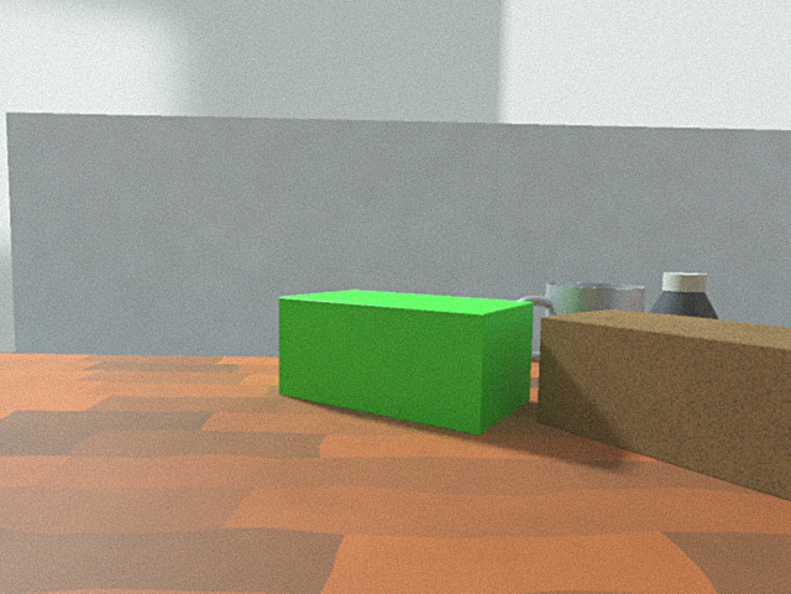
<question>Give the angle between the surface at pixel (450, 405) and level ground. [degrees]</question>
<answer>90 degrees</answer>
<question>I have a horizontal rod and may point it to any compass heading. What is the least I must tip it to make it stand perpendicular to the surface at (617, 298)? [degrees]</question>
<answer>0 degrees</answer>
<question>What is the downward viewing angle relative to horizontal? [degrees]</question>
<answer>5 degrees</answer>
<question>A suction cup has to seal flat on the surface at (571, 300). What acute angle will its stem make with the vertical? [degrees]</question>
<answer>89 degrees</answer>
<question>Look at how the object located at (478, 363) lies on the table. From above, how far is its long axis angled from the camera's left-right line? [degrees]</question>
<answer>31 degrees</answer>
